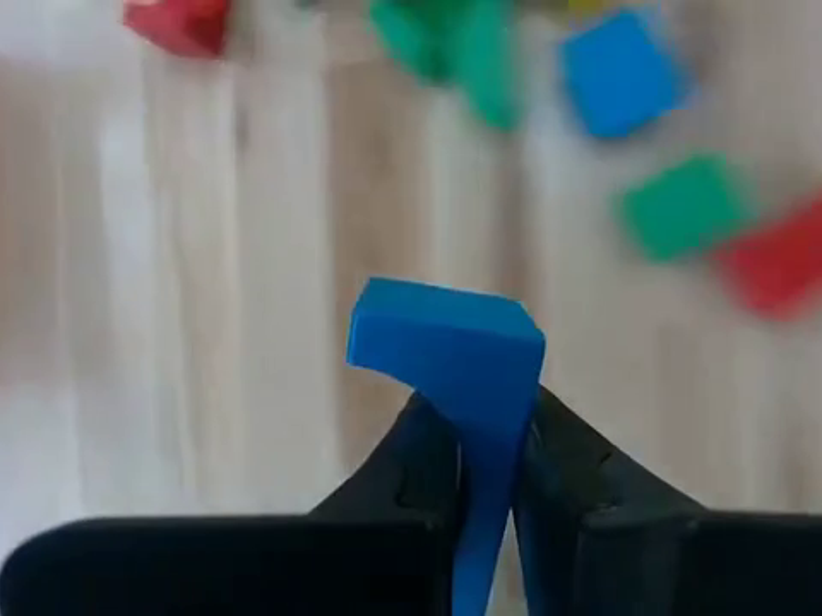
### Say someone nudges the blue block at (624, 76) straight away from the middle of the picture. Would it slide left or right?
Right

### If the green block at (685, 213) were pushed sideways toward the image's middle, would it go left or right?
Left

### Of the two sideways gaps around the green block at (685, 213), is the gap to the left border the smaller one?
No

